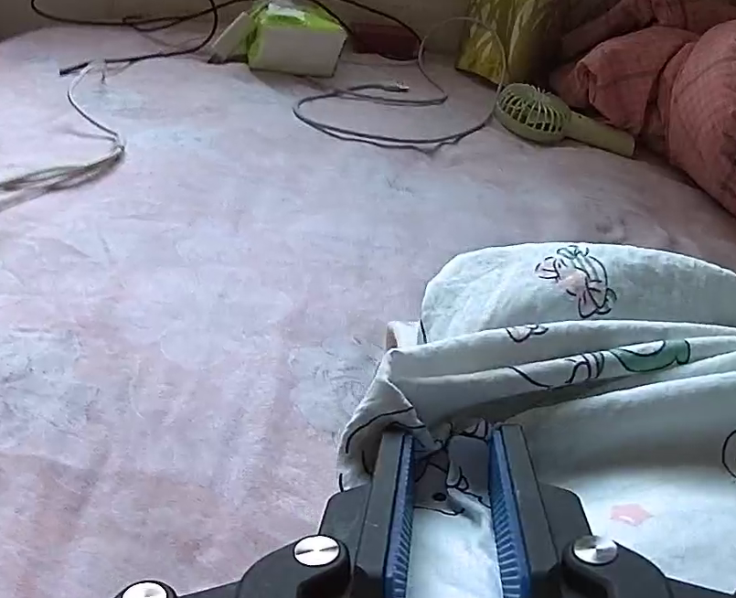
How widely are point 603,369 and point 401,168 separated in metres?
0.338

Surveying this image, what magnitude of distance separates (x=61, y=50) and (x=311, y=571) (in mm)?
725

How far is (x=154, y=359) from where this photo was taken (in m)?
0.224

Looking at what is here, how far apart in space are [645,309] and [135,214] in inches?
11.05

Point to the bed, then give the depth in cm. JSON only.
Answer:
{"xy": [77, 347], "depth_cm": 21.9}

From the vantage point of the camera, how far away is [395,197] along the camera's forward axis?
390 millimetres

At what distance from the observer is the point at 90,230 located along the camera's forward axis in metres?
0.290

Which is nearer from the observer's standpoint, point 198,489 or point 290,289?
point 198,489

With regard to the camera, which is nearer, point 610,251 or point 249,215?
point 610,251

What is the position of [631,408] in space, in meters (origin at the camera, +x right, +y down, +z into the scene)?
(0.061, 0.026, 0.119)

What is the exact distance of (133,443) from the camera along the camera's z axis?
18.8 cm

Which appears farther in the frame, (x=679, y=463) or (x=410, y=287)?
(x=410, y=287)

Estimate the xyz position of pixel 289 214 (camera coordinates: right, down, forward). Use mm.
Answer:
(-49, -52, 345)

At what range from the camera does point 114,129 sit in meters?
0.408

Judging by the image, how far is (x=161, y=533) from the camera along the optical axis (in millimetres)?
162

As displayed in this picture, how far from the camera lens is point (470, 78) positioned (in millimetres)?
691

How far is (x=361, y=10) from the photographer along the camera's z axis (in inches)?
29.43

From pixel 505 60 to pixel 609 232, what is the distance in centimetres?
34.4
